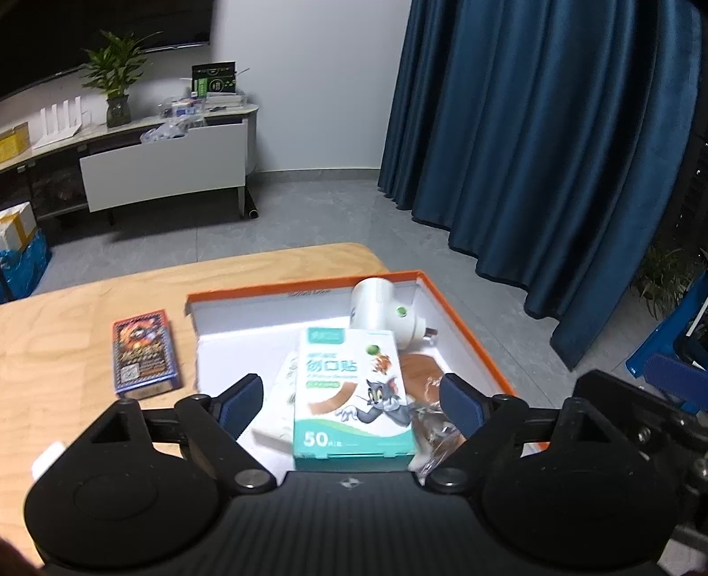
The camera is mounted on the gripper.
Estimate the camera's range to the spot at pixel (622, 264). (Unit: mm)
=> about 676 millimetres
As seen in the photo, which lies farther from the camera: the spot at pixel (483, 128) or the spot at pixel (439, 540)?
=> the spot at pixel (483, 128)
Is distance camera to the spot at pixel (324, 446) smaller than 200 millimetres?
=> yes
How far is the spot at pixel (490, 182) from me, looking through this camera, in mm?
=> about 1132 millimetres
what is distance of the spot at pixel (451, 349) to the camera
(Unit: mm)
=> about 297 millimetres
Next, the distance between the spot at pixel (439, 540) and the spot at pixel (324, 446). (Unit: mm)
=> about 138 millimetres
